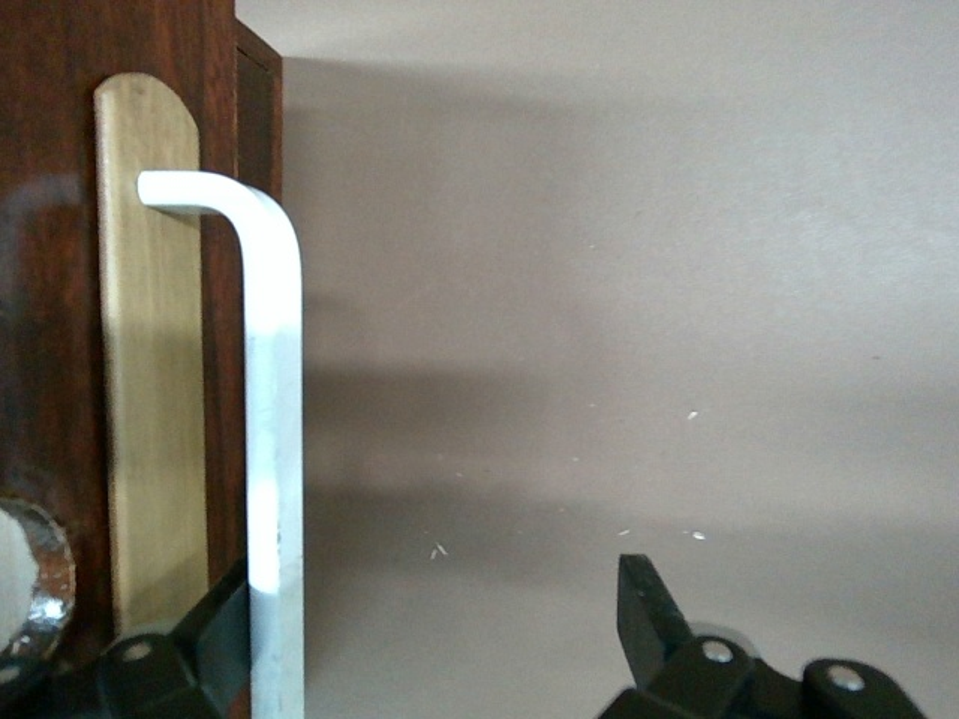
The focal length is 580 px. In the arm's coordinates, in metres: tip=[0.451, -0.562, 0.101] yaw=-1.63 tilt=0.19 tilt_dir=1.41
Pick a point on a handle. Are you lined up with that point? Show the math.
Handle: pixel (177, 190)
Going straight down, the gripper lands at: (505, 483)
Offset right in the image ≈ -0.046 m
Offset up in the image ≈ 0.103 m
Image right, in the arm's axes = (cos(yaw), sin(yaw)) = (cos(-1.63), sin(-1.63)) = (-0.059, -0.998)
Image up, in the arm's axes = (-sin(yaw), cos(yaw)) = (0.998, -0.059)
Move = offset right * image right + offset up * image up = -0.046 * (-0.059, -0.998) + 0.103 * (0.998, -0.059) = (0.106, 0.040) m
Goal = tip + move = (0.451, -0.562) + (0.106, 0.040) = (0.557, -0.522) m
Length of the move = sqrt(0.106^2 + 0.040^2) = 0.113 m
Lined up (within 0.02 m)? 0.113 >= 0.02, so no
